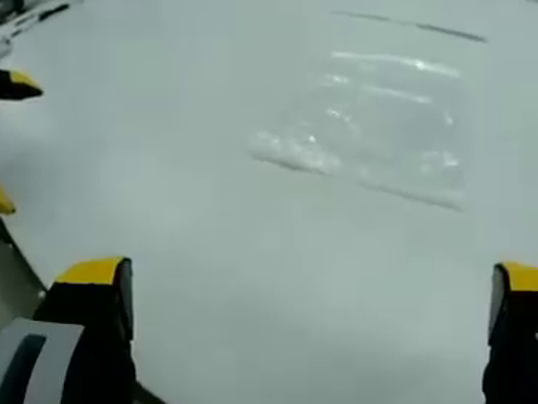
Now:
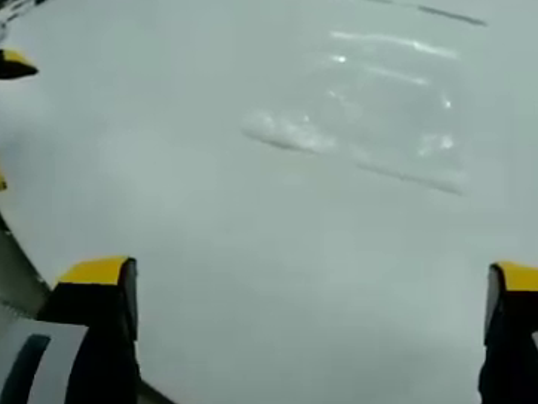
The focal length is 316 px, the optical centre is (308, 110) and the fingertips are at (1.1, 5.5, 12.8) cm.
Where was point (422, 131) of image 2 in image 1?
[425, 148]
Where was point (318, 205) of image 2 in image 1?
[324, 224]
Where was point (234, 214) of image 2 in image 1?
[238, 233]
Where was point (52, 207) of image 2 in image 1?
[55, 224]
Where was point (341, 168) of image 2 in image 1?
[345, 187]
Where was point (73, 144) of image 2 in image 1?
[78, 164]
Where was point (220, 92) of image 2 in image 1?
[225, 113]
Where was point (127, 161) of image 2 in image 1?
[130, 180]
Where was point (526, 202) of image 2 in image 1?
[527, 215]
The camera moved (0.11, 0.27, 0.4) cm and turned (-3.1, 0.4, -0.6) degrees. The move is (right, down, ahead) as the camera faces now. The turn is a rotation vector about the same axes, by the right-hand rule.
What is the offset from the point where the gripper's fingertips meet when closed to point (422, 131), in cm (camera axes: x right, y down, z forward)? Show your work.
Same point in image 1: (425, 148)
Lens distortion: small
Without the rotation = (425, 148) rotated by (3.1, -0.4, 0.6) degrees = (422, 132)
Disparity in y = 132 − 131 = 1 px, too small to triangulate
Estimated depth ≈ 25.4 cm
Right of the camera ≈ 9.7 cm
Down from the camera ≈ 1.7 cm
Offset = (right, down, depth) − fingertips = (9.7, 1.7, 25.4) − (1.1, 5.5, 12.8) = (8.6, -3.8, 12.6) cm
Is that point where the fingertips would close? no
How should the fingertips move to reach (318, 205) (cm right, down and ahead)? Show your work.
Same point in image 1: (324, 224)
Lens distortion: small
Without the rotation = (324, 224) rotated by (3.1, -0.4, 0.6) degrees = (320, 205)
Disparity in x = 320 − 318 = 2 px, too small to triangulate
Estimated depth ≈ 19.7 cm
Right of the camera ≈ 0.7 cm
Down from the camera ≈ 6.1 cm
Offset = (right, down, depth) − fingertips = (0.7, 6.1, 19.7) − (1.1, 5.5, 12.8) = (-0.4, 0.6, 6.9) cm
Is that point where the fingertips would close? no
